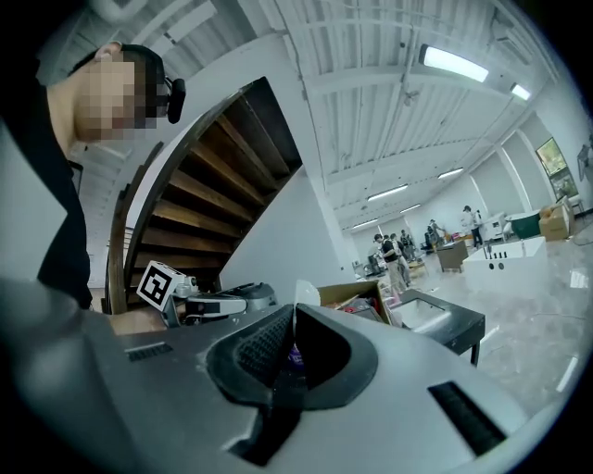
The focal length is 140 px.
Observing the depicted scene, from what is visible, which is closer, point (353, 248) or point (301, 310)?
point (301, 310)

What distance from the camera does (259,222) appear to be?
191.4cm

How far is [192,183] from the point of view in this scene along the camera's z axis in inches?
38.68

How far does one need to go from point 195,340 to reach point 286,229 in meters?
1.783

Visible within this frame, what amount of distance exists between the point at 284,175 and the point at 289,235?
0.831m

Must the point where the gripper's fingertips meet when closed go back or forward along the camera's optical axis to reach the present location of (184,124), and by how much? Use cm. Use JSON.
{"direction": "forward", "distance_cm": 64.2}

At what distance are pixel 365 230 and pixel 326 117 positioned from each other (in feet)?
13.399

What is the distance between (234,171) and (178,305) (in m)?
1.417

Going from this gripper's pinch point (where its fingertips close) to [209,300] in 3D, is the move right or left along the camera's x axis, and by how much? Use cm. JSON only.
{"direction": "left", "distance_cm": 13.7}

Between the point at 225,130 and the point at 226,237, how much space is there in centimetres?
129.3

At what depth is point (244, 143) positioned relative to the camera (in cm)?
112.0

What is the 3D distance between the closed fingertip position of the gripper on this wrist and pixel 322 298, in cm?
122.6

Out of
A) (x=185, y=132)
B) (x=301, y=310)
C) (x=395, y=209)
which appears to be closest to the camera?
(x=301, y=310)

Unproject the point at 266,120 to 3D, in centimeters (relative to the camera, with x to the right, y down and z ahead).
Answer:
(-27.0, -111.0, 110.9)

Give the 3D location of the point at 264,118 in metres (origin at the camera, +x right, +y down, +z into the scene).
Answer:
(-0.282, -1.115, 1.075)

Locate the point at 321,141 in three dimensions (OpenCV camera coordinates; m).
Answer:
(0.295, -1.058, 1.370)

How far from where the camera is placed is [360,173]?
2.283 metres

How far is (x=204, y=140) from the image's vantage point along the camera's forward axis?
859 mm

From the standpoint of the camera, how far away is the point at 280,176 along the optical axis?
181.8cm

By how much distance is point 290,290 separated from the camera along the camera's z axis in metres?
1.674

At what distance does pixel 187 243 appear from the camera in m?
1.259

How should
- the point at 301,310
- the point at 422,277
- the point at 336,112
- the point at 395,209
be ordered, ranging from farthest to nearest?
the point at 395,209 → the point at 422,277 → the point at 336,112 → the point at 301,310

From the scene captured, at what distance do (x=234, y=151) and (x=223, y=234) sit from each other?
97.0cm

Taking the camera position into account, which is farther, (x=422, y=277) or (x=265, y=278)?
(x=422, y=277)

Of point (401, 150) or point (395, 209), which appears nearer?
point (401, 150)

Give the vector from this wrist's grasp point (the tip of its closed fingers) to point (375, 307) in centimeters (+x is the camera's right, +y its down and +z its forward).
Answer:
(64.0, 50.8, 82.7)

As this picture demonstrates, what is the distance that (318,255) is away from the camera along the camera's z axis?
1.690 m
